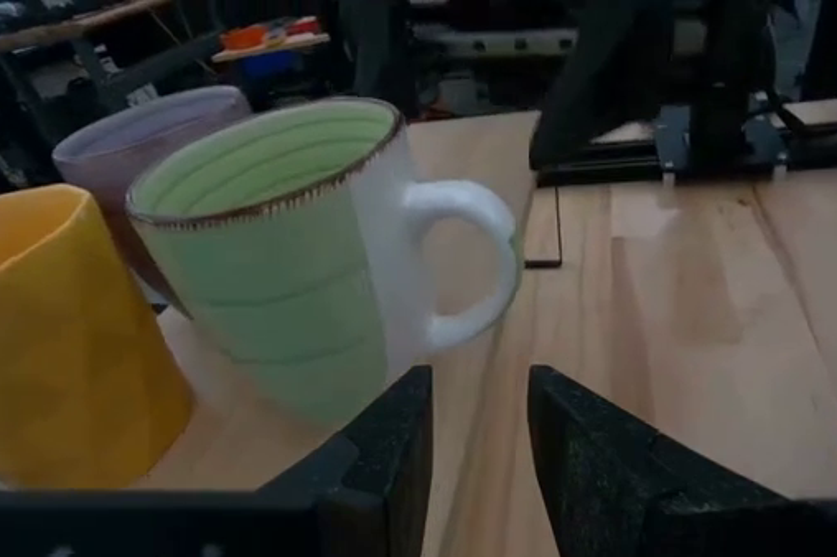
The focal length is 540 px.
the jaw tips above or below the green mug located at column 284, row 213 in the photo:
Below.
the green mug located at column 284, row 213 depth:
0.134 metres.
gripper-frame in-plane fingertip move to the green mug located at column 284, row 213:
0.049 metres left, then 0.030 metres up.
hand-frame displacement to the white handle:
0.011 metres left, then 0.029 metres up, then 0.063 metres forward.
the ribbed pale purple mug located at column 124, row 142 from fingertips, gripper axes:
0.140 metres left, then 0.043 metres up, then 0.129 metres forward.
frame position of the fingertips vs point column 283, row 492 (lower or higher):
Higher.
